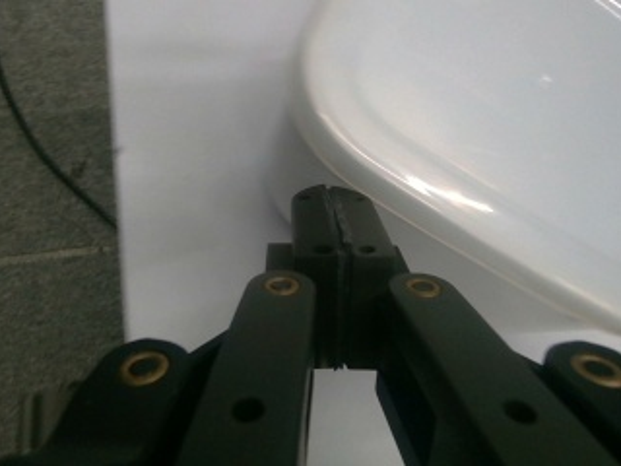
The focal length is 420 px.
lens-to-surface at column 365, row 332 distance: 8.5 cm
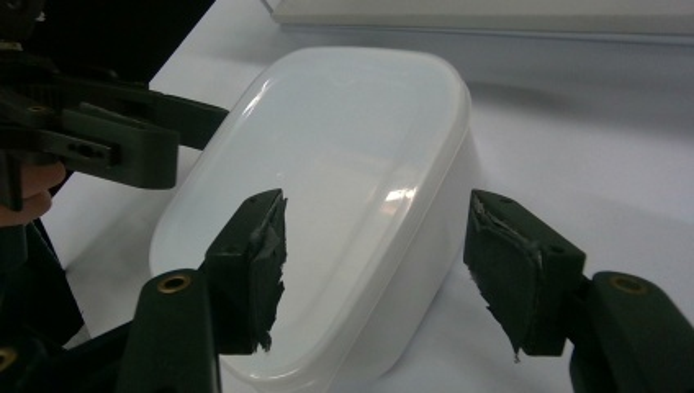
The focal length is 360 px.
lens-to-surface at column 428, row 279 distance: 14.5 cm
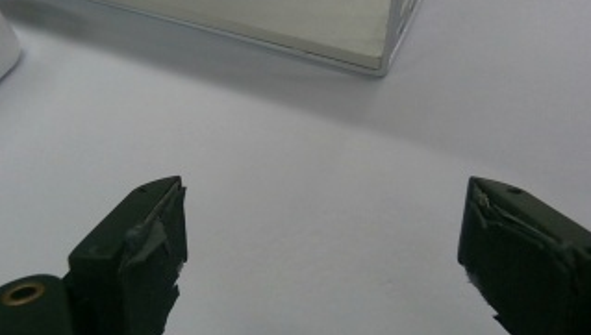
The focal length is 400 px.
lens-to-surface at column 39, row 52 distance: 29.6 cm
